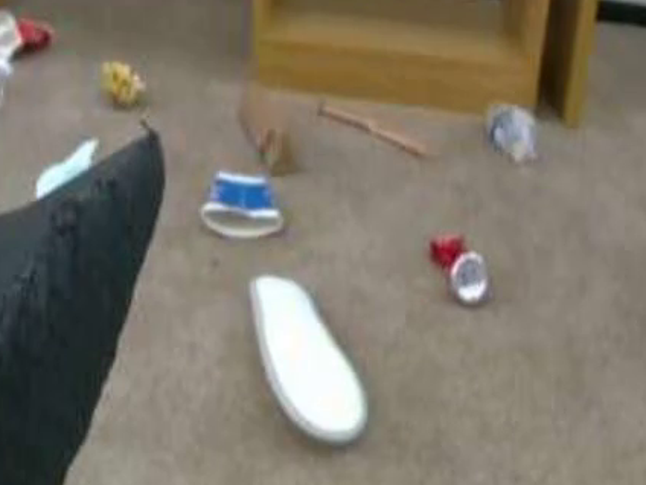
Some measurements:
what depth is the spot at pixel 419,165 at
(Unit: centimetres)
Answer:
130.9 centimetres.
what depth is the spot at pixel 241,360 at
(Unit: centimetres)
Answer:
92.8 centimetres.
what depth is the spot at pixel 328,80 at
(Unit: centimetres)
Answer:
147.9 centimetres.
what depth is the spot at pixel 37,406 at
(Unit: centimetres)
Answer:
8.9 centimetres.
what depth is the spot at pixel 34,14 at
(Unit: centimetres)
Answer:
171.9 centimetres.
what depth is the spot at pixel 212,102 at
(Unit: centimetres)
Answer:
144.9 centimetres.
